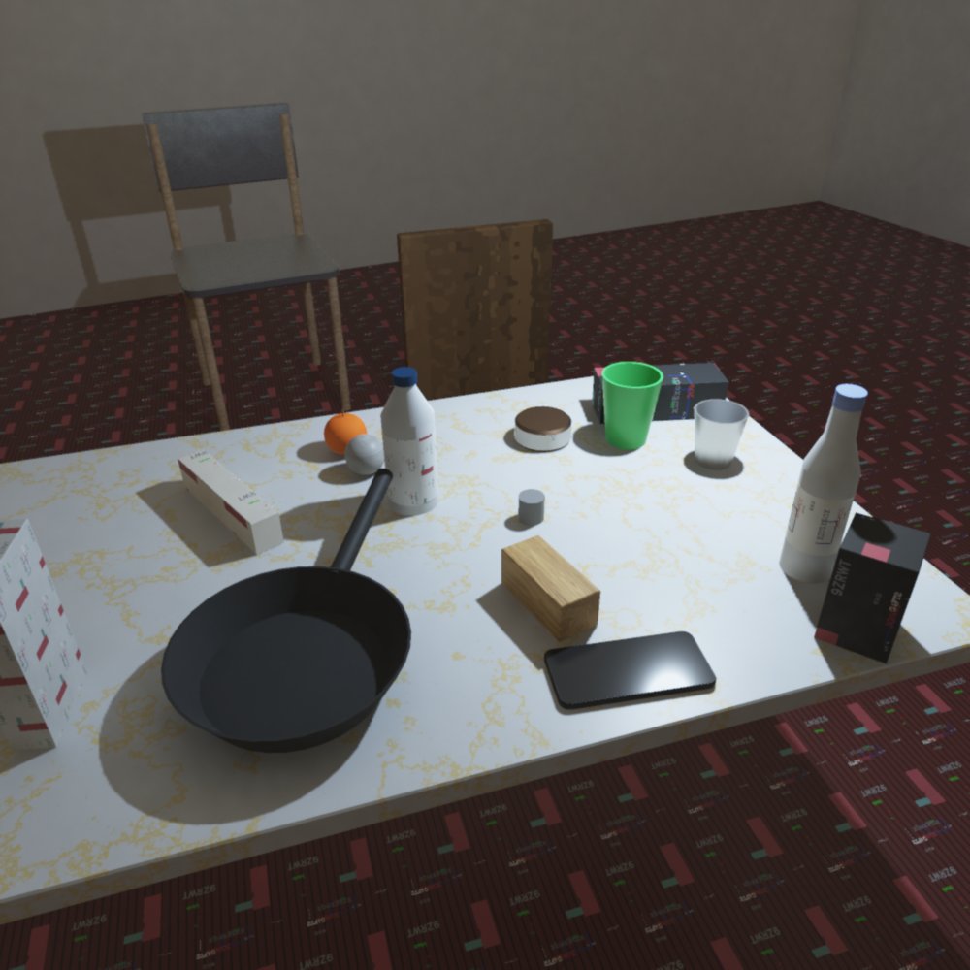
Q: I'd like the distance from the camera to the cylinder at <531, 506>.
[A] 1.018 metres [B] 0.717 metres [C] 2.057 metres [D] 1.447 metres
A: [A] 1.018 metres
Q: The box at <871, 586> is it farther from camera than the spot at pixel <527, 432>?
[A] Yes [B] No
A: [B] No
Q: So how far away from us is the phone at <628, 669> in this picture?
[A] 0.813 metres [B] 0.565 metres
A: [A] 0.813 metres
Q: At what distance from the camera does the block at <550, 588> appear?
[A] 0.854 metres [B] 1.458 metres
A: [A] 0.854 metres
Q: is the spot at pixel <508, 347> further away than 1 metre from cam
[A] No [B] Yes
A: [B] Yes
